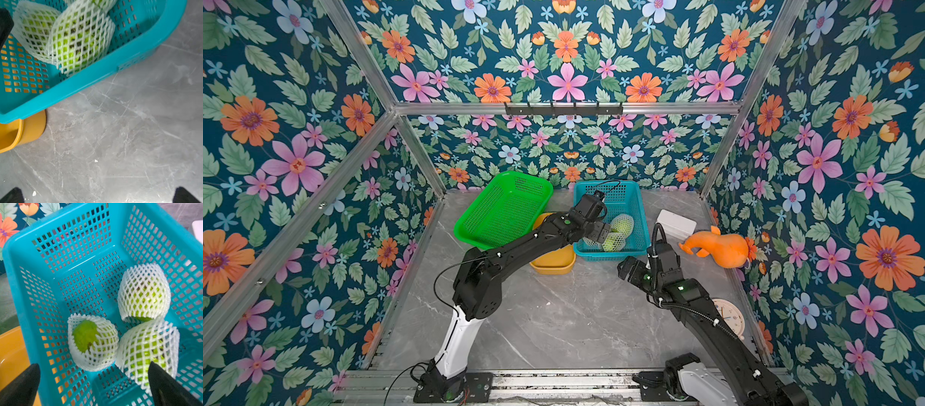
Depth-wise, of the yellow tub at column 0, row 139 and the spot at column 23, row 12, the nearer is the spot at column 23, row 12.
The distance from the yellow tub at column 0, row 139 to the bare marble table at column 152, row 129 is 33.4cm.
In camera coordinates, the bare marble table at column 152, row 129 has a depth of 21.0cm.
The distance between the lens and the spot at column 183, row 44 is 20.2cm.
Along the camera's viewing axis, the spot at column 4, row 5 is 25.8cm out.
